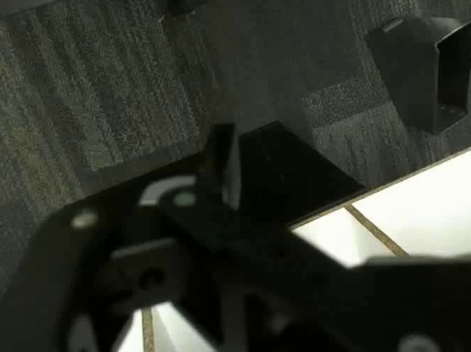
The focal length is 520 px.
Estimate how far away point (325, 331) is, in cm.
7.5
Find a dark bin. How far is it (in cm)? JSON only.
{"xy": [419, 72], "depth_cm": 111.9}
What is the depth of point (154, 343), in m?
0.600
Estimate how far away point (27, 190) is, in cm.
106.1
